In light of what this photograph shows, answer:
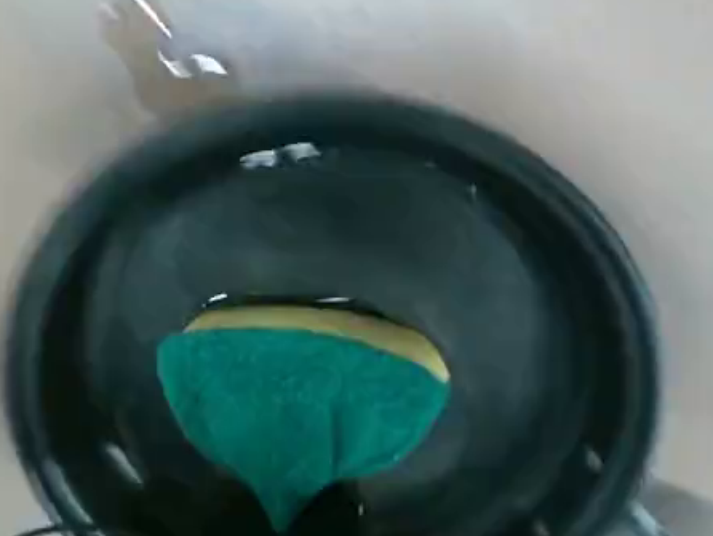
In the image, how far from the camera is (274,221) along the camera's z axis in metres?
0.158

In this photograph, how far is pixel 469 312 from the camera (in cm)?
16.5

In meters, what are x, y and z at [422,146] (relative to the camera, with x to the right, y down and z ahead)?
(0.015, -0.027, 0.142)

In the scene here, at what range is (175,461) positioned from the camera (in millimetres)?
178

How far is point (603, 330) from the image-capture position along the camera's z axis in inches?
5.95

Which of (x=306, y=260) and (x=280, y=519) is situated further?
(x=306, y=260)

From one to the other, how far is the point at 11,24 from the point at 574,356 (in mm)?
162

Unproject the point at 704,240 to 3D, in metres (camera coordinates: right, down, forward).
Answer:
(0.088, -0.007, 0.161)

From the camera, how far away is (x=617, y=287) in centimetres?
14.2

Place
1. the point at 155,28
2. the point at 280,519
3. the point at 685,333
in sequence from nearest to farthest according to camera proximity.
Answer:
the point at 280,519 < the point at 155,28 < the point at 685,333

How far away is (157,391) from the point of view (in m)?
0.172

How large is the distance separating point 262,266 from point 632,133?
9.6 centimetres

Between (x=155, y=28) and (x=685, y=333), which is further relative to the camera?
(x=685, y=333)

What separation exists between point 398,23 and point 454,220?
1.87 inches

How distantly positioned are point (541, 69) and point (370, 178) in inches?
1.83

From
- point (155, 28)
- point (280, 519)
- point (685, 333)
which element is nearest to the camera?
point (280, 519)

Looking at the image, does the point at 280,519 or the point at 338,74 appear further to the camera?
the point at 338,74

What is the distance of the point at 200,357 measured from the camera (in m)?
0.139

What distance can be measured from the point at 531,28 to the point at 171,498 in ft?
0.524

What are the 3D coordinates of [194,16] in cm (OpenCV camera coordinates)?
(-3.8, -5.8, 14.7)

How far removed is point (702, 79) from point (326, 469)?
123 millimetres

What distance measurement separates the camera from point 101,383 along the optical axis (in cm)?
16.8

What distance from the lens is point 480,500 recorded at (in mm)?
180
